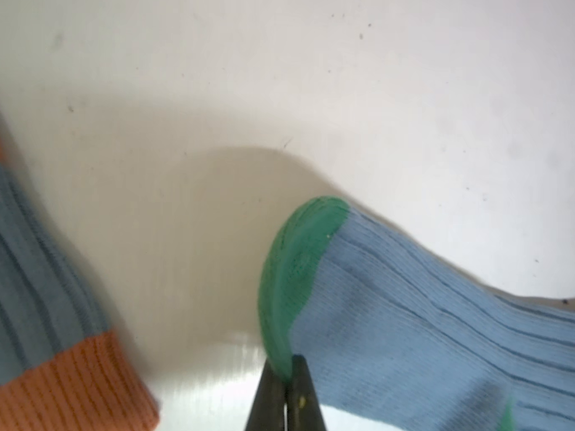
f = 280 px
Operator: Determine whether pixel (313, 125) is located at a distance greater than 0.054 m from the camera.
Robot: Yep
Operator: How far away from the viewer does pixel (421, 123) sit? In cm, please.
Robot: 11.9 cm
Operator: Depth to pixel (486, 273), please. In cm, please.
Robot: 13.2 cm
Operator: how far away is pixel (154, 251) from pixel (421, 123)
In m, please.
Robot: 0.118 m
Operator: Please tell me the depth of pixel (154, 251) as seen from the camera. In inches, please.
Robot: 4.1 in
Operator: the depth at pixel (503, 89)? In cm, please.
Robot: 12.6 cm
